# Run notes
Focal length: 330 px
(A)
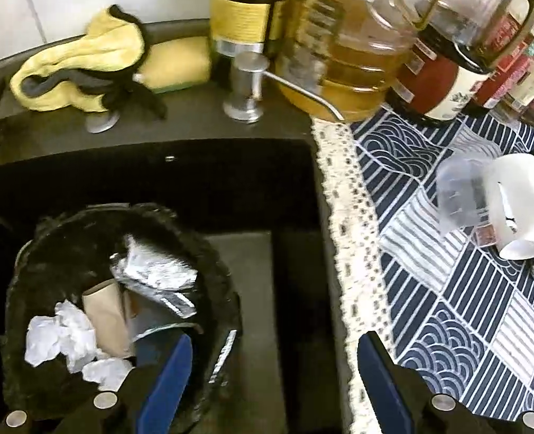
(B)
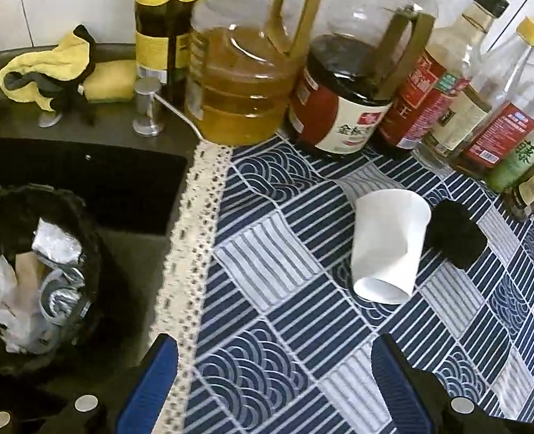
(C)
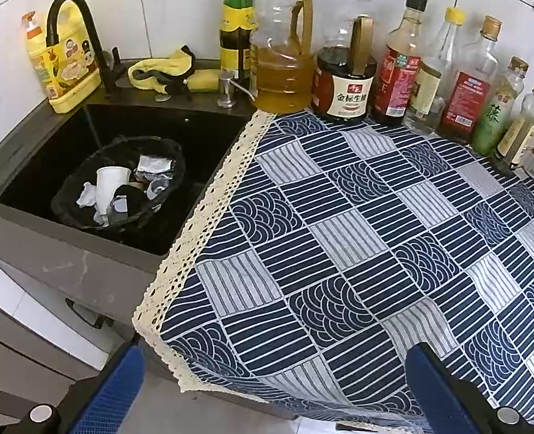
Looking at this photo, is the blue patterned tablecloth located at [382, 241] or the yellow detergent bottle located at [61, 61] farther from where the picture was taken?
the yellow detergent bottle
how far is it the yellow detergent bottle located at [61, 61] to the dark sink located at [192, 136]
13.5in
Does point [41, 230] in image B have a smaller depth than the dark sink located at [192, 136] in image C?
yes
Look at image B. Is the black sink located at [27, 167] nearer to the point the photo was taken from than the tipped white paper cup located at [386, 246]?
no
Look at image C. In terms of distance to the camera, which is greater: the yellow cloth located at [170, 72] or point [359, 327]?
the yellow cloth located at [170, 72]
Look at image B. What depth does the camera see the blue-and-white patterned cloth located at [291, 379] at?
9.5in
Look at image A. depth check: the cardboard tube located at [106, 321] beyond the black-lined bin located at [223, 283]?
yes
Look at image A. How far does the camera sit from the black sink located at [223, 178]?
12.9in
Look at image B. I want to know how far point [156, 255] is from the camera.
17.9in
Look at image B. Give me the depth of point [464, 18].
8.8in
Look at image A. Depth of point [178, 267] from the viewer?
11.5in
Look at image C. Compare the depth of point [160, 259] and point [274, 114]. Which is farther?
point [274, 114]
